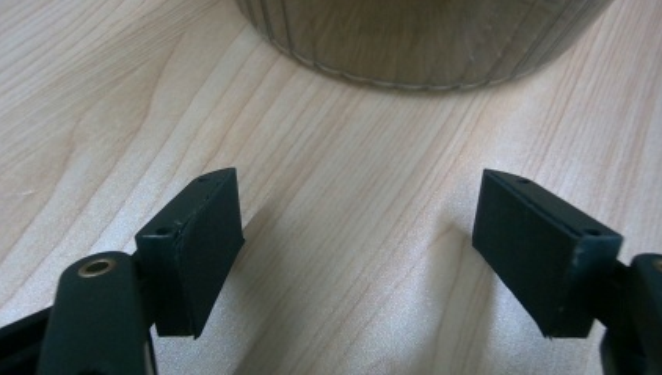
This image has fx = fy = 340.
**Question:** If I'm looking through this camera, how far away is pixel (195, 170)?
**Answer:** 115 mm.

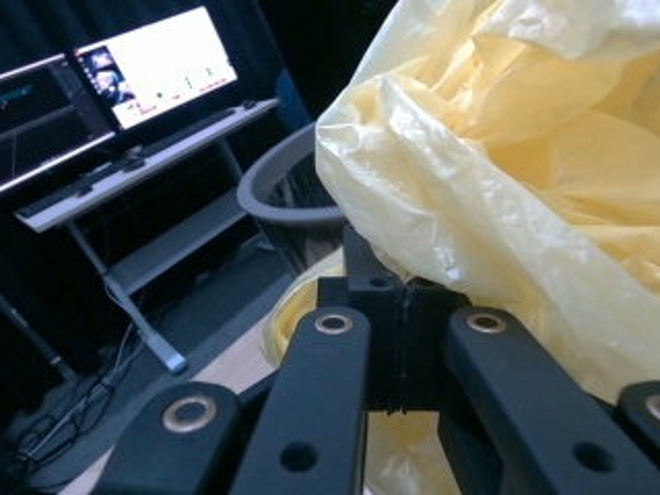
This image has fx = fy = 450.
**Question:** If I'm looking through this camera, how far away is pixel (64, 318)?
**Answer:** 1975 mm.

